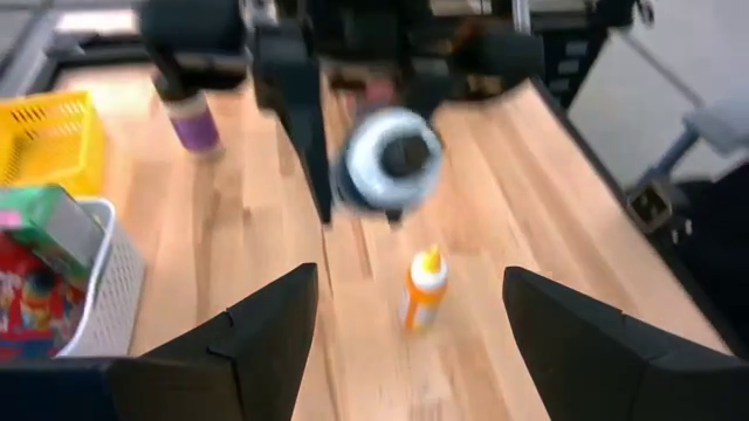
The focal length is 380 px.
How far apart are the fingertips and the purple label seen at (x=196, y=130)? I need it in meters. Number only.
0.414
